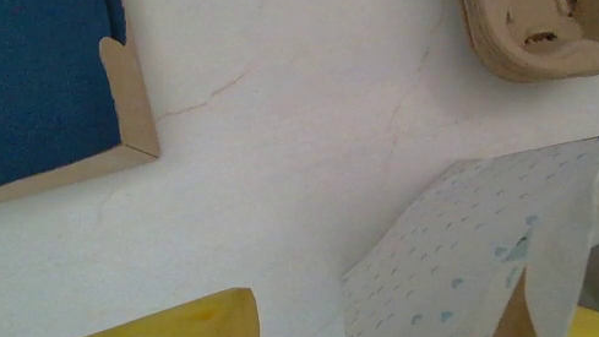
hand right of the cardboard box at pixel <60, 114>?
[a] No [b] Yes
b
Would moving the gripper ahead by 50 centimetres carry its fingertips past the cardboard box at pixel <60, 114>?
[a] Yes [b] No
a
